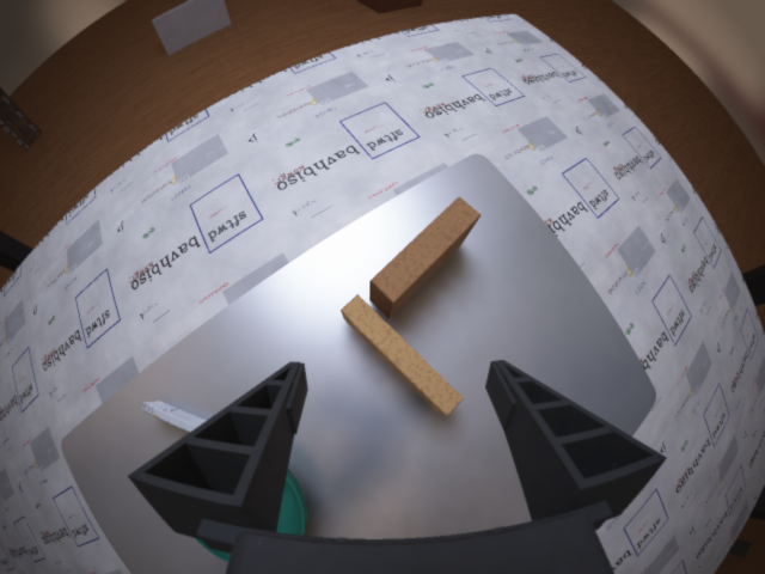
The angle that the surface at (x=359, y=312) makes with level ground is 0 degrees.
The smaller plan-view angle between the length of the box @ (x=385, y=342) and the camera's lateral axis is 45 degrees.
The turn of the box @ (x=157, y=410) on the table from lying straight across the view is 11 degrees.
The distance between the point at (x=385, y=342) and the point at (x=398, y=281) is 0.04 meters.
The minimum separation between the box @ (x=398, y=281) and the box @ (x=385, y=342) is 0.01 meters.
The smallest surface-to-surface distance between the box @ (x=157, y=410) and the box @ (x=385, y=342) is 0.14 meters.
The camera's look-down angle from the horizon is 74 degrees.
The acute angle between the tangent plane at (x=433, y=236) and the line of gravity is 90 degrees.
